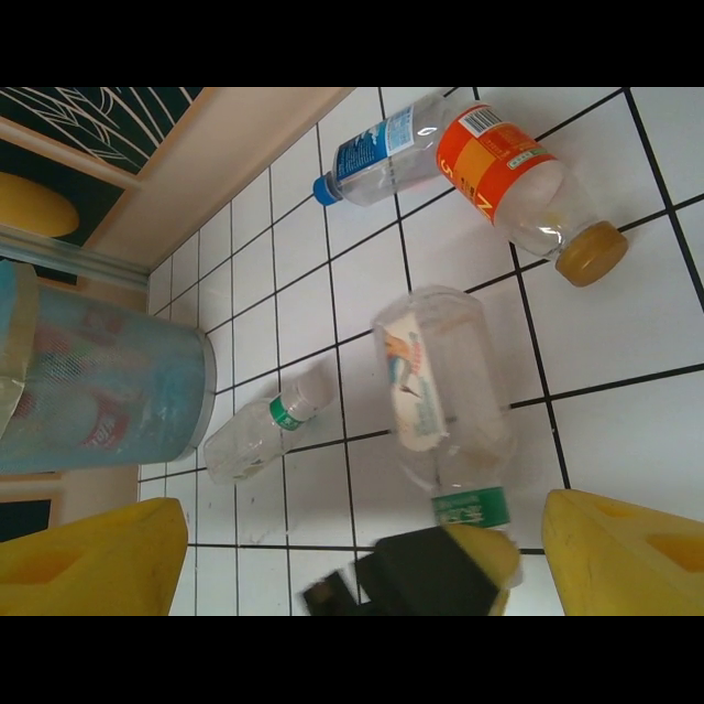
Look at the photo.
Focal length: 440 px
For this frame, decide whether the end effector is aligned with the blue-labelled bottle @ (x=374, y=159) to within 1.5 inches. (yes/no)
No

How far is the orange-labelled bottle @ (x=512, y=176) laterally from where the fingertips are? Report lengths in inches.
Right by 4.1 inches

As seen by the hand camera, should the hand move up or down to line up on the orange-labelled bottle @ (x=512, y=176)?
Up

